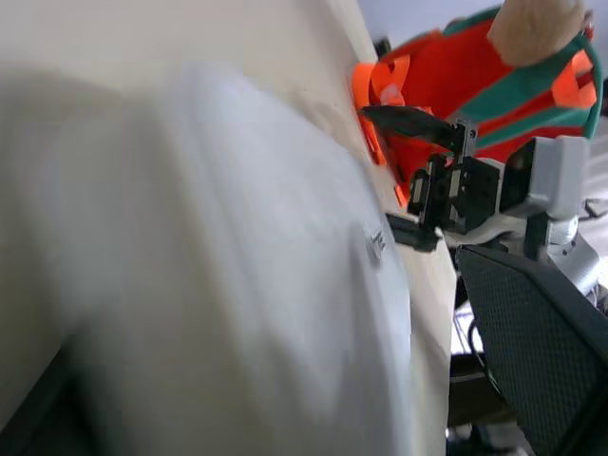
Between point (x=193, y=332) and point (x=432, y=246), the greater distance from the camera belongs to point (x=432, y=246).
